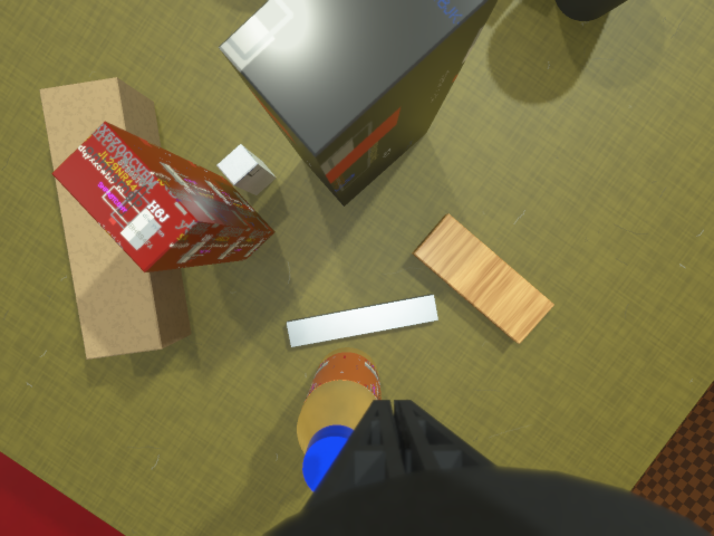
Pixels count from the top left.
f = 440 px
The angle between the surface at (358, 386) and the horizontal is 89 degrees.
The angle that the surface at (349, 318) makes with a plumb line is 90 degrees.
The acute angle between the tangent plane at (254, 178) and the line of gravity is 0 degrees.
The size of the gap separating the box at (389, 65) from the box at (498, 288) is 5.4 centimeters.
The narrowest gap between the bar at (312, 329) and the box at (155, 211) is 5.6 centimeters.
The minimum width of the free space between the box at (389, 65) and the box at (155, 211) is 5.1 centimeters.
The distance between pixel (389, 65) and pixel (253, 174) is 16.3 centimeters.
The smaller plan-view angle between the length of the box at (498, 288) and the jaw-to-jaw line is 41 degrees.
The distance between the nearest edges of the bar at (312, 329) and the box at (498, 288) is 1.3 centimeters.
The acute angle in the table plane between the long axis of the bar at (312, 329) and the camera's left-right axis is 11 degrees.
